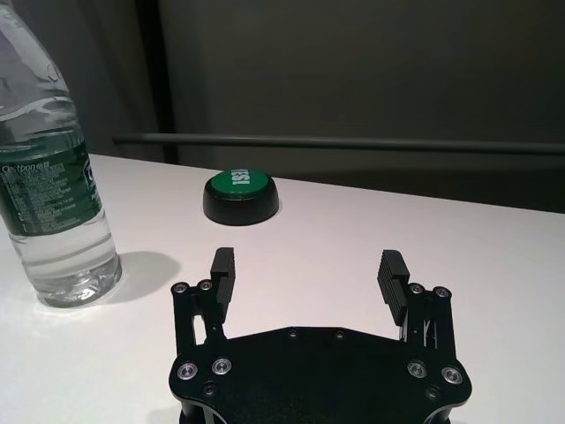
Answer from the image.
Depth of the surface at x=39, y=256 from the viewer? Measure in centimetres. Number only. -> 23.5
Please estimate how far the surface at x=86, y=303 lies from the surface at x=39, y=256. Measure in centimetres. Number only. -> 5.1
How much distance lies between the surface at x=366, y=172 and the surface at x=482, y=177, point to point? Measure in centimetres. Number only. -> 27.1
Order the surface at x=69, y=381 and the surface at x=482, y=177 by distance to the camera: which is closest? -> surface at x=69, y=381
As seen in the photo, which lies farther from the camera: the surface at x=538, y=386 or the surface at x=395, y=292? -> surface at x=538, y=386
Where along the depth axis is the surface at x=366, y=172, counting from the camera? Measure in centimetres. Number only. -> 88.3
